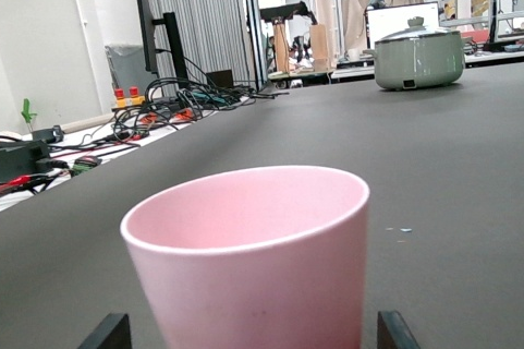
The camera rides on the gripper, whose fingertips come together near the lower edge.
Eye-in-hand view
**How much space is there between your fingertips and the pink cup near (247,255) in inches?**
3.2

